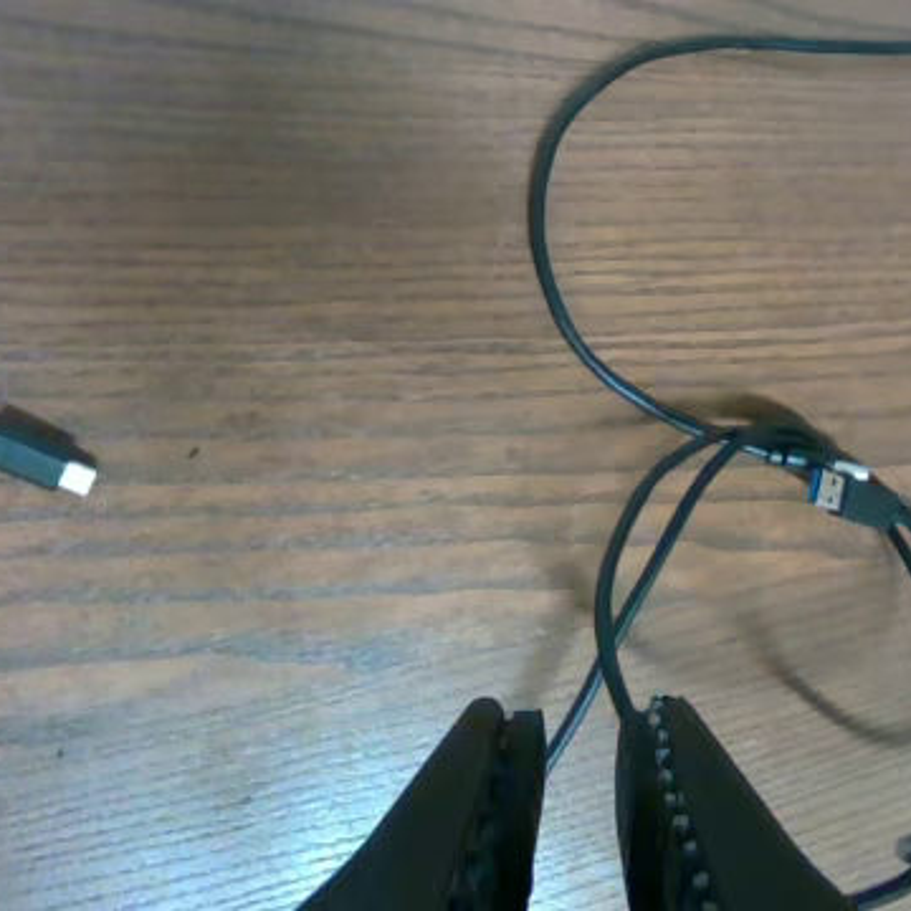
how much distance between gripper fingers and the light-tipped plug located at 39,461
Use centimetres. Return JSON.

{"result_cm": 18.9}

